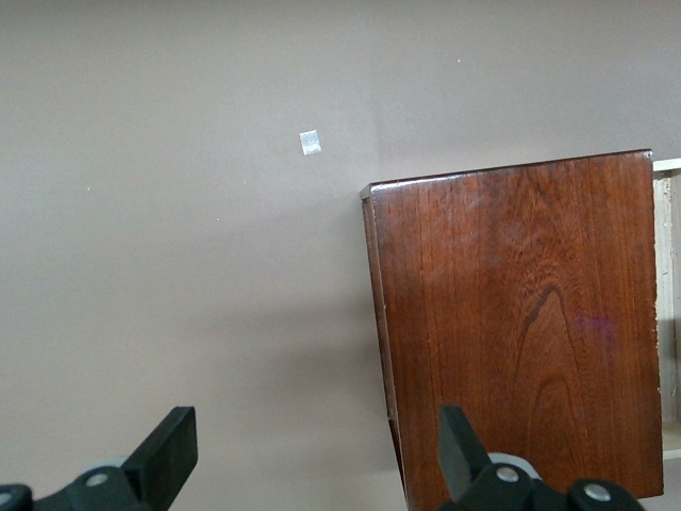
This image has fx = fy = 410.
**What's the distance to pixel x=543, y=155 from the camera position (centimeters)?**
about 56.9 centimeters

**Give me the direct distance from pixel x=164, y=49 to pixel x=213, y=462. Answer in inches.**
about 23.2 inches

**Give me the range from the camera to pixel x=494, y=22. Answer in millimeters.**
about 546 millimeters

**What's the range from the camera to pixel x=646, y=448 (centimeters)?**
about 40.1 centimeters

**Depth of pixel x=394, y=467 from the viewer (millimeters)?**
about 622 millimeters

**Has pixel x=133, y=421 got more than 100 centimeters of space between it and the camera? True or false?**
false

